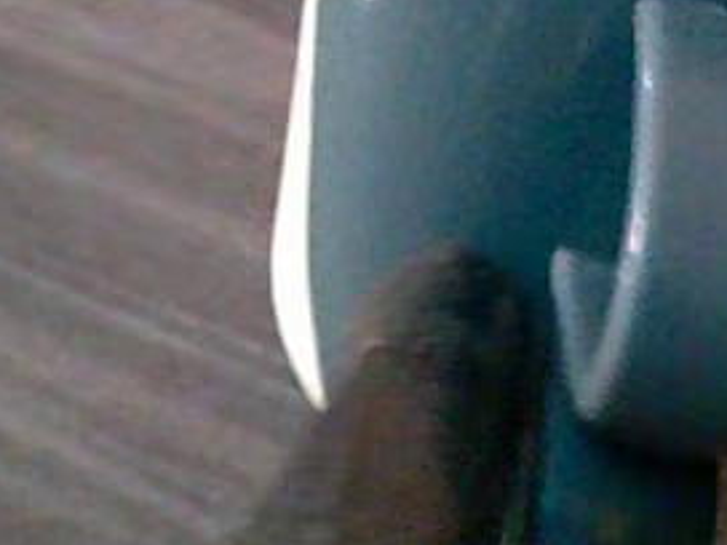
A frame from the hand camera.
Operator: Taking depth into account, what's the distance between the spot at (469,204) and the spot at (469,353) (mm)? No need to be exact.
Robot: 23mm
Operator: Could you figure out which of the spot at (322,313) and the spot at (105,217) is farther away?
a. the spot at (322,313)
b. the spot at (105,217)
Robot: b
Operator: How far away does the spot at (255,110) sit from the point where this was shot?
a. 220mm
b. 388mm
c. 684mm
Robot: a
Operator: What is the depth value of the spot at (469,353)?
a. 36mm
b. 16mm
c. 79mm
d. 174mm
Robot: c
Operator: Estimate the true distance between the spot at (169,265) and the spot at (255,110).
a. 111mm
b. 236mm
c. 52mm
d. 501mm
Robot: c
Operator: What distance separates the spot at (239,118) from the camera?
a. 216mm
b. 127mm
Robot: a
